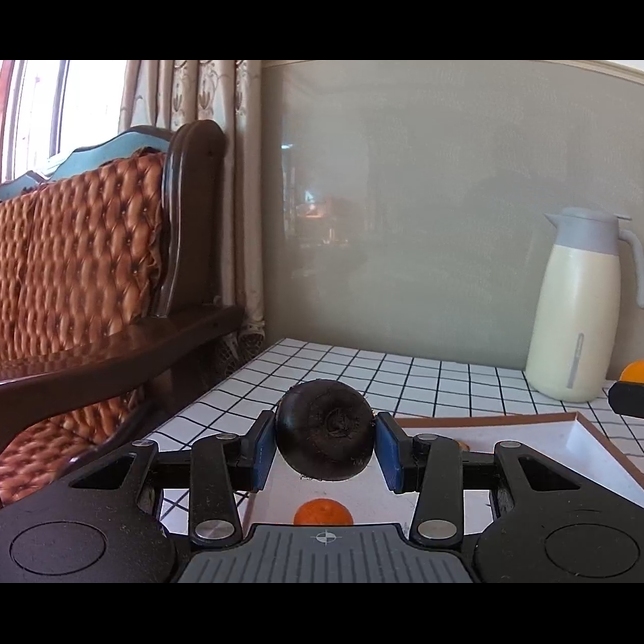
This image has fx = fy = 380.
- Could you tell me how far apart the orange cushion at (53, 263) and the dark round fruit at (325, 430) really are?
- 31 inches.
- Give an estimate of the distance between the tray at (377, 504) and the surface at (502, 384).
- 13 inches.
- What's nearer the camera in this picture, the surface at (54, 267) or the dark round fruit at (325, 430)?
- The dark round fruit at (325, 430).
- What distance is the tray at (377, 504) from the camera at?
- 11 inches.
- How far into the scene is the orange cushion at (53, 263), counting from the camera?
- 26 inches.
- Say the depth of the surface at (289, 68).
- 24 inches.
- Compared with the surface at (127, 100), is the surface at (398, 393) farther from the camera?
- No.
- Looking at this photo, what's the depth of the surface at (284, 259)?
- 28 inches.
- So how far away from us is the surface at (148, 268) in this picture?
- 22 inches.
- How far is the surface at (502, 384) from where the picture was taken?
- 20 inches.
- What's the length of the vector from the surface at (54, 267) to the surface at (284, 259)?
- 19 inches.
